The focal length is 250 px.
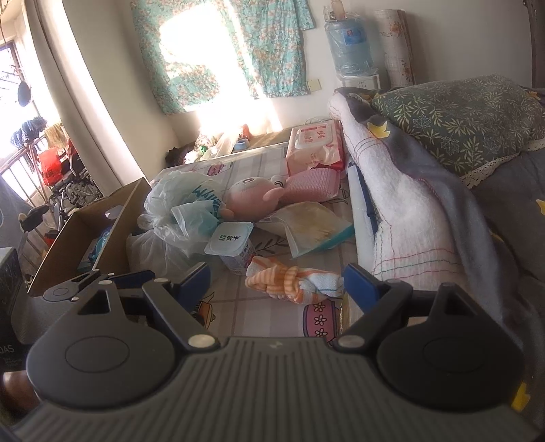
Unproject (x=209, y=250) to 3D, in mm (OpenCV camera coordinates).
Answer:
(-96, 62, 357)

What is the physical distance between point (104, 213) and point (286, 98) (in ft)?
5.332

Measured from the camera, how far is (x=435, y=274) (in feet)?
0.703

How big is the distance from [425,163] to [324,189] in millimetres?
174

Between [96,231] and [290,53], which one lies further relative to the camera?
[290,53]

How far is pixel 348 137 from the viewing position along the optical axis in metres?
0.447

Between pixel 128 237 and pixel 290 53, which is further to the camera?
pixel 290 53

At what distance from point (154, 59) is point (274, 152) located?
1727 millimetres

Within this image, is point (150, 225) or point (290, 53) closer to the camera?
point (150, 225)

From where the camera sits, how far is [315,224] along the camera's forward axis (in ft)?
1.232

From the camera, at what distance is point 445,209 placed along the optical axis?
25.3 cm

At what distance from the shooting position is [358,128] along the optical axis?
0.433 metres

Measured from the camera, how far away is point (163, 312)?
6.7cm

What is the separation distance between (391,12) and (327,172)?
154.6cm

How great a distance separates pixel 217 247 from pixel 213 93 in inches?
70.82

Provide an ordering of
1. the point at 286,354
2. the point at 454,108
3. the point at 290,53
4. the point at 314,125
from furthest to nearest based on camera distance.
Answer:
the point at 290,53 → the point at 314,125 → the point at 454,108 → the point at 286,354

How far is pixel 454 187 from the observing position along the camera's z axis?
25.8 cm

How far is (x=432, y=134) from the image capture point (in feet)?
1.185

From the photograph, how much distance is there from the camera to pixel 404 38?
1.277 metres

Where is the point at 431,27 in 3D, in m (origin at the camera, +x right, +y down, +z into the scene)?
(1.101, -1.279, 1.209)

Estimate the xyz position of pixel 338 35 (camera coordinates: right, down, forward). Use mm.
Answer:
(392, -1077, 1300)

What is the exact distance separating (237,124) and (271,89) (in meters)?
0.422

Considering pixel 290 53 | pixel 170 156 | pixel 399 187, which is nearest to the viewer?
pixel 399 187
